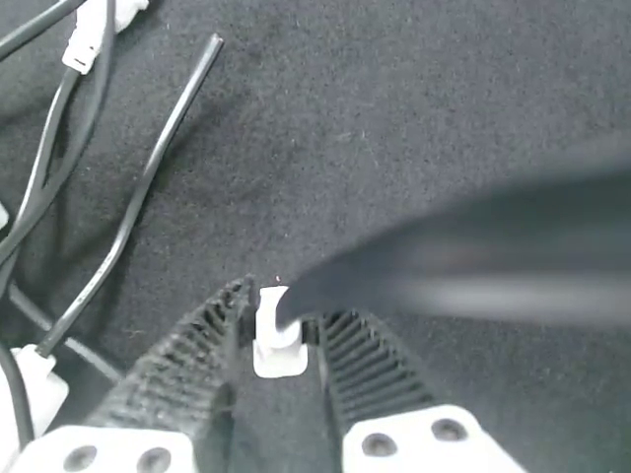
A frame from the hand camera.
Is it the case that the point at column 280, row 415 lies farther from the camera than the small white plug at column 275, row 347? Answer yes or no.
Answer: Yes.
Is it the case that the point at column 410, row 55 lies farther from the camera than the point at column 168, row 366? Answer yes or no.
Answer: Yes.
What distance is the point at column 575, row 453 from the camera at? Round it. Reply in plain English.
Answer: The distance from the camera to the point at column 575, row 453 comes out to 15 centimeters.
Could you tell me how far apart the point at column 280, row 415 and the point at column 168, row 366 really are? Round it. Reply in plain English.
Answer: The segment joining the point at column 280, row 415 and the point at column 168, row 366 has a length of 8 centimeters.
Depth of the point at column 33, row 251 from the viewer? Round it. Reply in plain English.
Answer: The point at column 33, row 251 appears at a camera distance of 17 centimeters.
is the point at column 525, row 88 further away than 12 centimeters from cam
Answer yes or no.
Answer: Yes.
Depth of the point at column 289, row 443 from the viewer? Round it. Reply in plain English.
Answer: Along the camera's viewing axis, the point at column 289, row 443 is 16 centimeters out.
